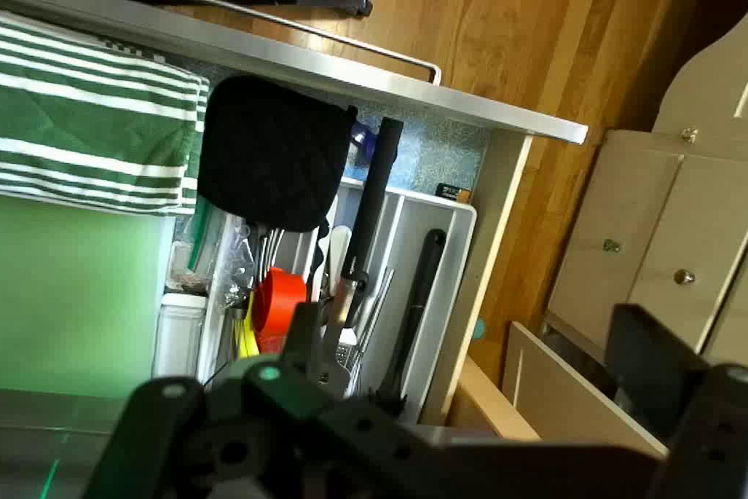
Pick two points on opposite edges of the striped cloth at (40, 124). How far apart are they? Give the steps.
True span ~ 18.1 cm
Endpoints: (29, 199), (55, 28)
Span in the image = sqrt((55 - 29)**2 + (199 - 28)**2) = 173 px
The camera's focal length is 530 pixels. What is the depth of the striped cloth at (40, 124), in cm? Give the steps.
Distance from the camera = focal length * true span / span in the image = 530 * 18.1 / 173 = 55.5 cm
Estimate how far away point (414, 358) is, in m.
0.816
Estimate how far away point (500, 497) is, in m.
0.073
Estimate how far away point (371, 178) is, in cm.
72.3
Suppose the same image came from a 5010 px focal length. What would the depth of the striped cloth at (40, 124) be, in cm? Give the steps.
Distance from the camera = focal length * true span / span in the image = 5010 * 18.1 / 173 = 524.2 cm
